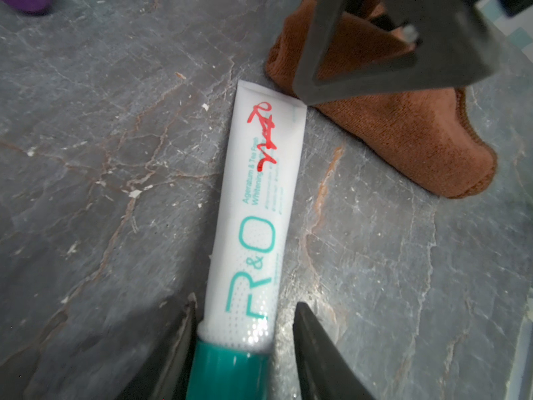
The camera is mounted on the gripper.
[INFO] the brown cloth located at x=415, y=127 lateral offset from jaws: 10.7 cm right.
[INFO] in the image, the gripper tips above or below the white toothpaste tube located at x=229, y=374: Above.
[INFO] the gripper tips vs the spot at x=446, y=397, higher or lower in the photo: Higher.
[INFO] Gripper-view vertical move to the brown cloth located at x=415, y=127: Up.
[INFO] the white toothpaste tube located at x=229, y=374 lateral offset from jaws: 0.4 cm left.
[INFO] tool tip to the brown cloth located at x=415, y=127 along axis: 7.7 cm.
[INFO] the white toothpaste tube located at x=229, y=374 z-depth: 7.5 cm.
